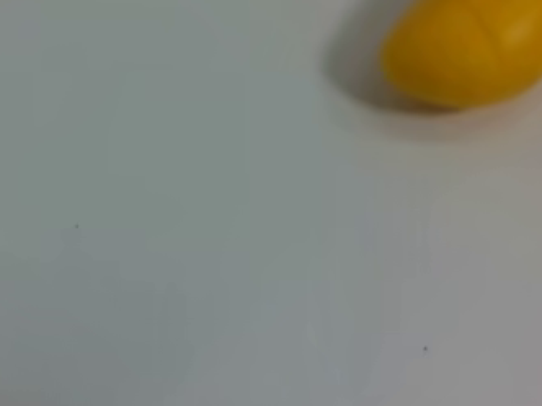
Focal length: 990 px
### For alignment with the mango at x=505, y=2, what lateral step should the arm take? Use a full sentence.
The TCP must translate sideways to align with the mango at x=505, y=2, by 0.134 m to the right.

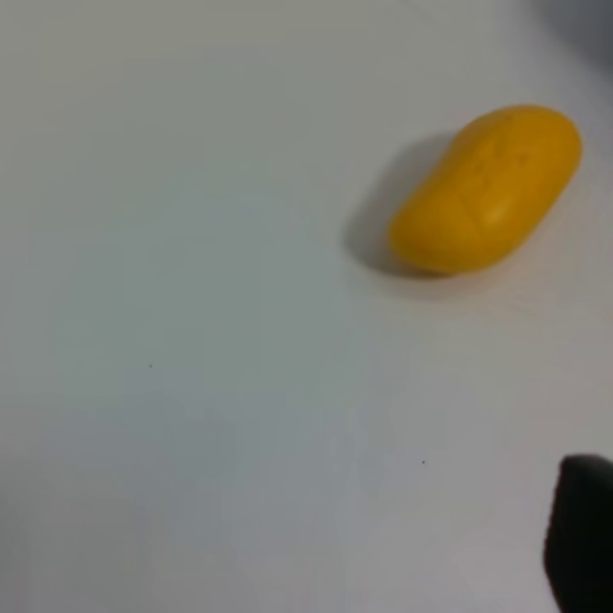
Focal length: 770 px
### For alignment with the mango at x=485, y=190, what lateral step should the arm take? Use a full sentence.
The TCP must translate sideways to align with the mango at x=485, y=190, by 0.134 m to the right.

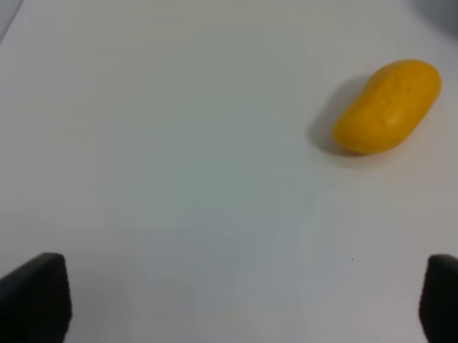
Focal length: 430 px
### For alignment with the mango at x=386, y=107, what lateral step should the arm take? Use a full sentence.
The TCP must translate sideways to align with the mango at x=386, y=107, by 0.134 m to the right.

